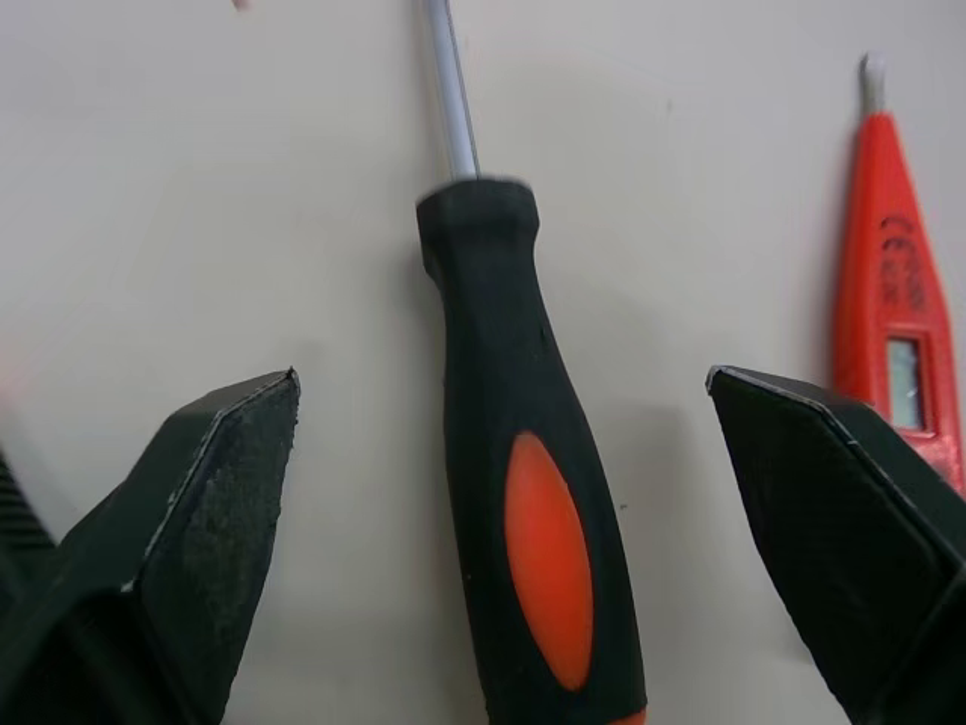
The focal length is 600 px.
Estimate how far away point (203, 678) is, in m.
0.062
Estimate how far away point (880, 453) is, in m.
0.063
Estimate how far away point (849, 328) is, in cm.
11.4
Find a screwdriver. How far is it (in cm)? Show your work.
Location: (894, 331)
Opposite edges: (840, 282), (937, 273)
Size in the image = √((937 − 840)² + (282 − 273)²) = 97 px
True size ≈ 1.8 cm
Depth = focal length × true size / size in the image = 600 × 1.8 / 97 = 11.1 cm
